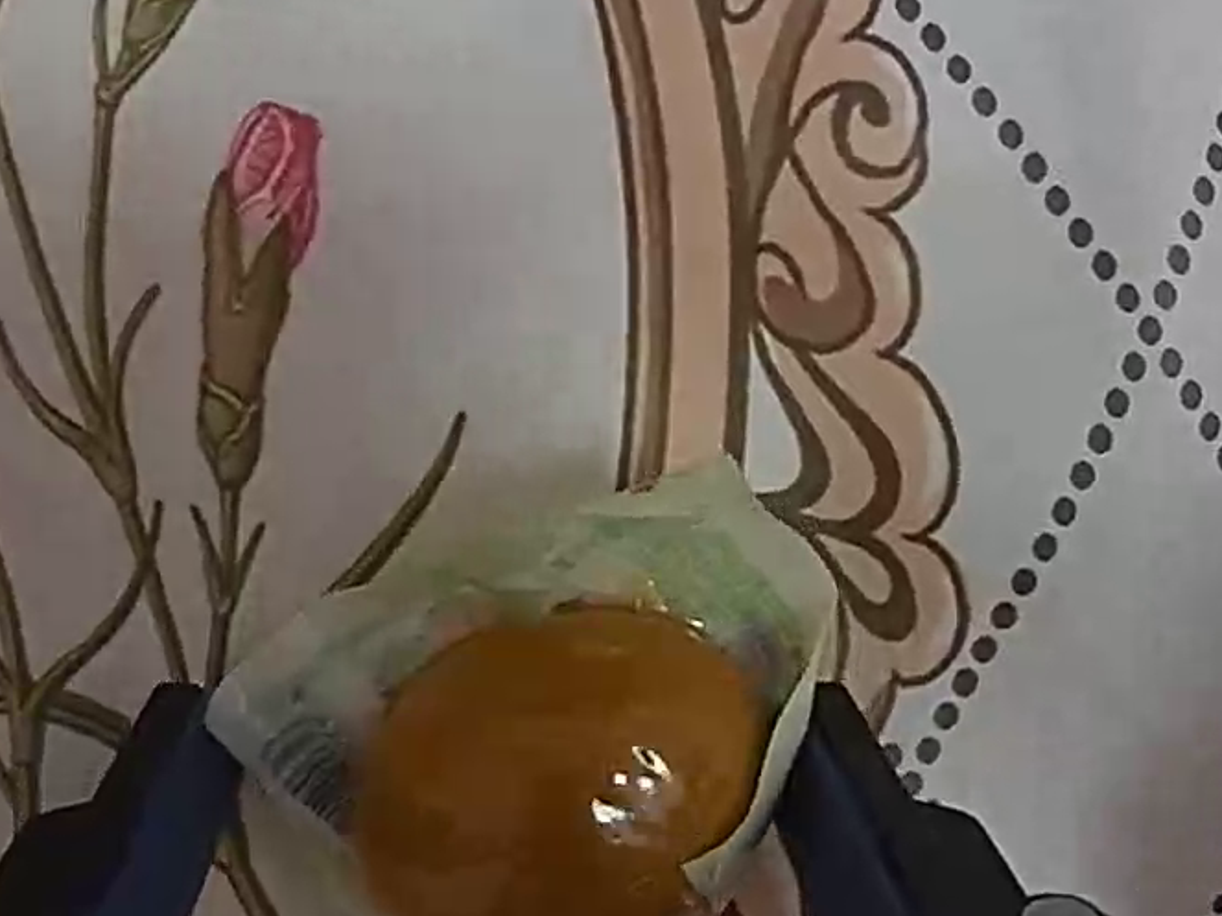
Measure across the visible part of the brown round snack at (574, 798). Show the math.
Actual span ≈ 3.0 cm
Edge pixels: (400, 687), (681, 867)
Span in the image = √((681 − 400)² + (867 − 687)²) = 334 px
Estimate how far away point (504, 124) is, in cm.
11.7
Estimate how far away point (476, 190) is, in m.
0.12
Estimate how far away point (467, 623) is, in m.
0.10
